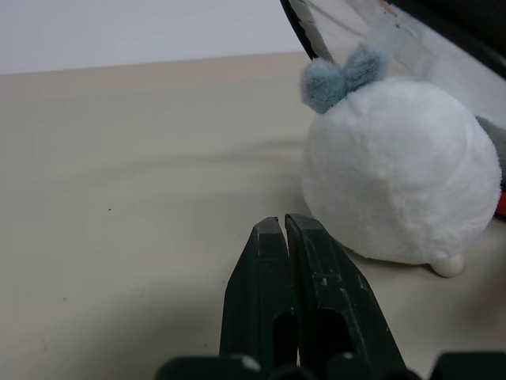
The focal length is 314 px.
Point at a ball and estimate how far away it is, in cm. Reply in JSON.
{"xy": [400, 170], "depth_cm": 11.2}
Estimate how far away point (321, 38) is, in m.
0.150
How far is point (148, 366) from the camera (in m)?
0.100
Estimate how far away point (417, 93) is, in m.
0.113
